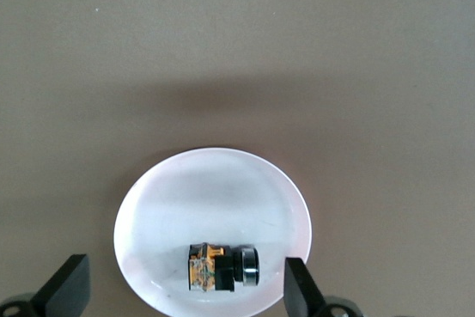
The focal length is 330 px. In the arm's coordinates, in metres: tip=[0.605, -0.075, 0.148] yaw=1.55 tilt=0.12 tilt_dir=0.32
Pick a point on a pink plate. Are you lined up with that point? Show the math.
Pink plate: at (210, 195)
Going straight down, the gripper lands at: (192, 173)
Gap right in the picture ≈ 0.016 m
Gap up in the picture ≈ -0.024 m
Picture right, in the arm's axes = (cos(yaw), sin(yaw)) = (cos(1.55), sin(1.55)) = (0.021, 1.000)
Picture up, in the arm's axes = (-sin(yaw), cos(yaw)) = (-1.000, 0.021)
Move = gap right * picture right + gap up * picture up = 0.016 * (0.021, 1.000) + (-0.024) * (-1.000, 0.021) = (0.024, 0.015) m
Goal = tip + move = (0.605, -0.075) + (0.024, 0.015) = (0.629, -0.060) m
Length of the move = sqrt(0.024^2 + 0.015^2) = 0.028 m
Lined up (within 0.02 m)? 0.028 >= 0.02, so no
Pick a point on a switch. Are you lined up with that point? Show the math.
Switch: at (220, 266)
Going straight down, the gripper lands at: (192, 173)
Gap right in the picture ≈ 0.024 m
Gap up in the picture ≈ -0.084 m
Picture right, in the arm's axes = (cos(yaw), sin(yaw)) = (cos(1.55), sin(1.55)) = (0.021, 1.000)
Picture up, in the arm's axes = (-sin(yaw), cos(yaw)) = (-1.000, 0.021)
Move = gap right * picture right + gap up * picture up = 0.024 * (0.021, 1.000) + (-0.084) * (-1.000, 0.021) = (0.085, 0.022) m
Goal = tip + move = (0.605, -0.075) + (0.085, 0.022) = (0.690, -0.053) m
Length of the move = sqrt(0.085^2 + 0.022^2) = 0.088 m
Lined up (within 0.02 m)? 0.088 >= 0.02, so no
